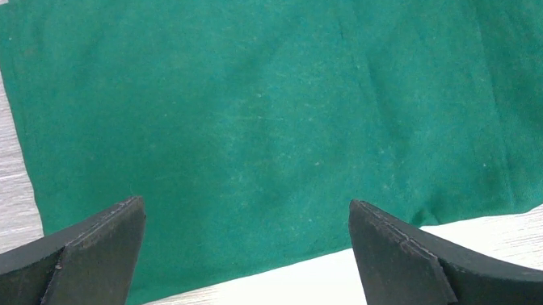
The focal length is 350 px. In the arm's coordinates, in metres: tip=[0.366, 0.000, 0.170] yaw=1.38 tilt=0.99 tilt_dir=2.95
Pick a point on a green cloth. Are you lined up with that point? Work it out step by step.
Green cloth: at (254, 95)
Where the gripper would land, going straight down: (247, 205)
Offset right in the image ~ 0.006 m
Offset up in the image ~ 0.094 m
Image right, in the arm's axes = (cos(yaw), sin(yaw)) = (cos(1.38), sin(1.38)) = (0.190, 0.982)
Image up, in the arm's axes = (-sin(yaw), cos(yaw)) = (-0.982, 0.190)
Move = offset right * image right + offset up * image up = 0.006 * (0.190, 0.982) + 0.094 * (-0.982, 0.190) = (-0.091, 0.024) m
New position = tip + move = (0.366, 0.000) + (-0.091, 0.024) = (0.275, 0.024) m
Length of the move = sqrt((-0.091)**2 + 0.024**2) = 0.094 m
Lined up (within 0.02 m)? 0.094 >= 0.02, so no
